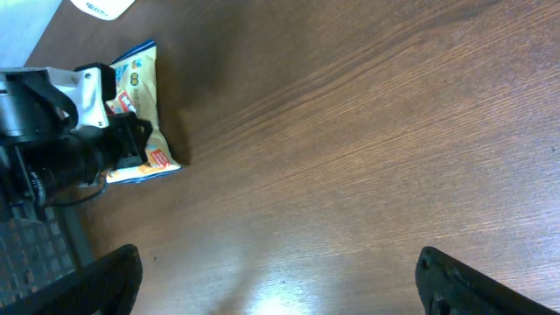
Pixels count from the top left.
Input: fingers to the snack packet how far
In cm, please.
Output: 43.8 centimetres
